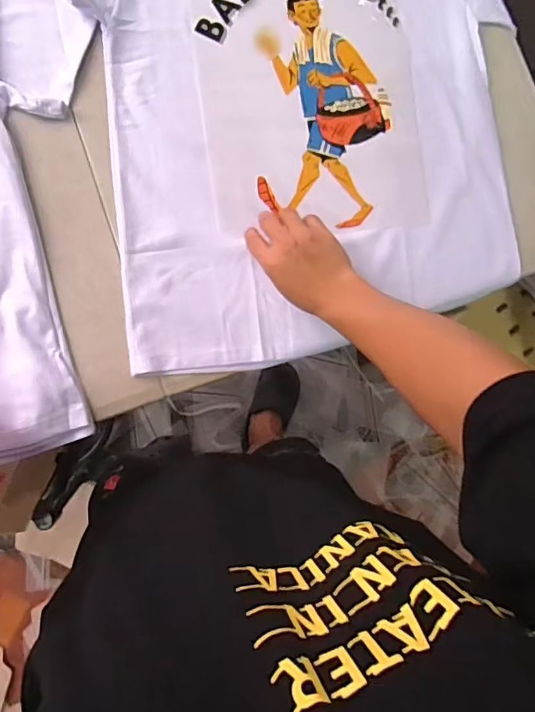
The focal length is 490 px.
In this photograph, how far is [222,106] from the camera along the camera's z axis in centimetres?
60.3

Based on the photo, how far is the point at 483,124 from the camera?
2.160 feet

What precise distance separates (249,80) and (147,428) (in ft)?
2.95

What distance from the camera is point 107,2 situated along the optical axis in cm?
57.4

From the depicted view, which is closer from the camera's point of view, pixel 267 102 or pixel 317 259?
pixel 317 259

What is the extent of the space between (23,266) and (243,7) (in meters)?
0.45

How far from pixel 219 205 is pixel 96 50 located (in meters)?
0.25

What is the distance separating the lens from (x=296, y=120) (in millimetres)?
619

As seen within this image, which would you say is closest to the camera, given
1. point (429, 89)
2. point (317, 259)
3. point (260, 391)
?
point (317, 259)

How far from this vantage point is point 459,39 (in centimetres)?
65.0

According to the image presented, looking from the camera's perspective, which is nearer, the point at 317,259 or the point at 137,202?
the point at 317,259

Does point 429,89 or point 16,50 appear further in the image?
point 429,89

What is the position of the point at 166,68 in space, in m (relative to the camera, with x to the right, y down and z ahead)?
(-0.130, -0.370, 0.595)

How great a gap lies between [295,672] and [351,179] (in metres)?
0.55

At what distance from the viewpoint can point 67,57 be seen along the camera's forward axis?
1.870 feet

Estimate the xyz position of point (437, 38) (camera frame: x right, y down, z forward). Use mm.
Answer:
(225, -426, 645)

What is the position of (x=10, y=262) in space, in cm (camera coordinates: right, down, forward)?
(-30.3, -11.1, 54.2)

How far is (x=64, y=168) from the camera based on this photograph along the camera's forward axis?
0.57 m

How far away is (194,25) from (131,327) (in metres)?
0.41

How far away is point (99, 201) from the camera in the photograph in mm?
574

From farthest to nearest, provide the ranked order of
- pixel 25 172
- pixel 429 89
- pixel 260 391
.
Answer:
1. pixel 260 391
2. pixel 429 89
3. pixel 25 172

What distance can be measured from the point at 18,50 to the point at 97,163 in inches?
6.85

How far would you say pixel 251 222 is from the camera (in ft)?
1.96
